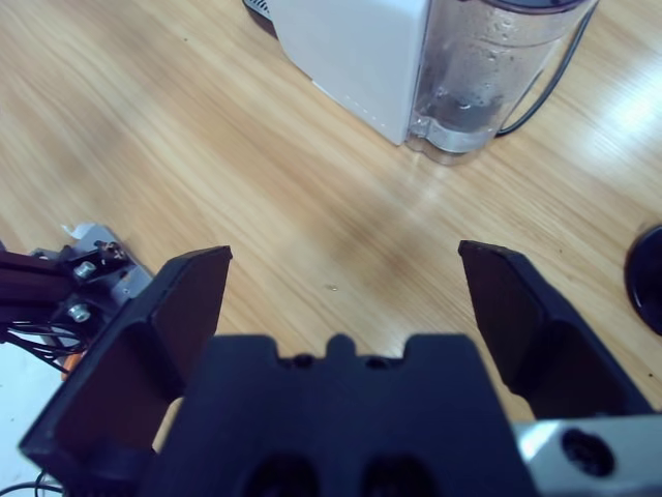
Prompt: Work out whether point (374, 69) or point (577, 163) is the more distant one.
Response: point (577, 163)

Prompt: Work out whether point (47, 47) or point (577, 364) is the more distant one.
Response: point (47, 47)

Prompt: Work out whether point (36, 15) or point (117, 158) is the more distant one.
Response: point (36, 15)

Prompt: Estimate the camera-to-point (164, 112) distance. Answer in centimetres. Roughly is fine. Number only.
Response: 35

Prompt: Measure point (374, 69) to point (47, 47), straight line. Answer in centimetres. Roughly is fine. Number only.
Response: 48

